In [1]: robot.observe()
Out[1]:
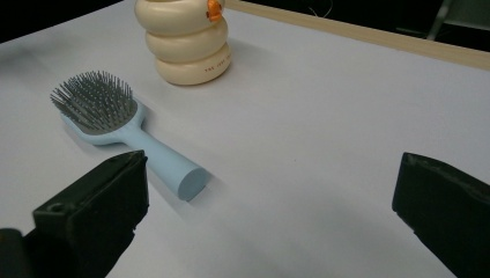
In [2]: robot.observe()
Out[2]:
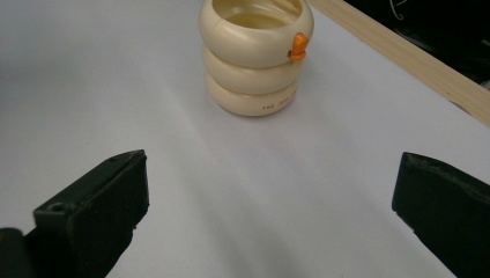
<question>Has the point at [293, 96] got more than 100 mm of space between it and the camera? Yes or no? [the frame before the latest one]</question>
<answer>Yes.</answer>
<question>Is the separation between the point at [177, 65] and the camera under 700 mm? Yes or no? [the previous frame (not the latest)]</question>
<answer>Yes.</answer>
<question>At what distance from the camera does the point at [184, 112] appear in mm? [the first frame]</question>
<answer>289 mm.</answer>
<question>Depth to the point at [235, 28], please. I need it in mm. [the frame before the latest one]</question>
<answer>432 mm.</answer>
